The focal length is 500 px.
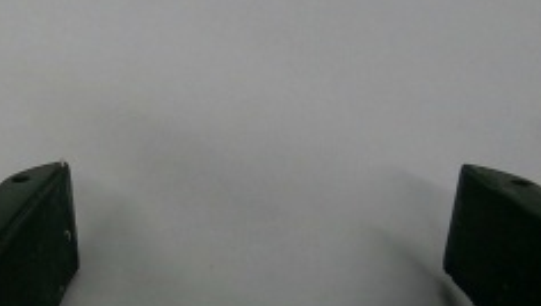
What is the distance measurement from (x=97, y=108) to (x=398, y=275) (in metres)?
0.082

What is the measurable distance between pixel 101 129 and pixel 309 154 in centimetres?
5.2

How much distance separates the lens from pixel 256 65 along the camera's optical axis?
13.6 cm

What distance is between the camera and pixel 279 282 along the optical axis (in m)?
0.107

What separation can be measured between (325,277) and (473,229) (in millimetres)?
33

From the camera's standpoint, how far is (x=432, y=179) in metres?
0.127

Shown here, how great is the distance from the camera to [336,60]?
0.141 metres

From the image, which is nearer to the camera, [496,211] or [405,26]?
[496,211]

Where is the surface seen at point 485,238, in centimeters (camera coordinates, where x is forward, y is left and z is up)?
(8.8, -3.6, -1.5)

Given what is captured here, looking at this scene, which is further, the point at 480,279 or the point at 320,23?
the point at 320,23

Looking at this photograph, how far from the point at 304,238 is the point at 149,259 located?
1.38 inches

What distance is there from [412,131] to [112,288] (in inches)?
3.29

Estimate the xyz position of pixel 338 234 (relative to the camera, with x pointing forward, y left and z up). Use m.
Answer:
(0.115, -0.015, -0.019)

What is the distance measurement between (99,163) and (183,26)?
0.158 feet

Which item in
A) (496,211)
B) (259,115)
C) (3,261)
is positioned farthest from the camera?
(259,115)

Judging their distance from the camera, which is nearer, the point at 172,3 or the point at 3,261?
the point at 3,261

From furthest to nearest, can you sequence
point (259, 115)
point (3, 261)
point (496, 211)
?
point (259, 115), point (496, 211), point (3, 261)

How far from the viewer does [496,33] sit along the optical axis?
0.156 meters

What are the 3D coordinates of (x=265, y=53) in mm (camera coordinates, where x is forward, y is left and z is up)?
(138, 2, 27)

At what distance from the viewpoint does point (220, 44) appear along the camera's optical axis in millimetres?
138

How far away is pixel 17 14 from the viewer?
132mm

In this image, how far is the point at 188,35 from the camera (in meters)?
0.138

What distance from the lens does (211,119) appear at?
12.5cm
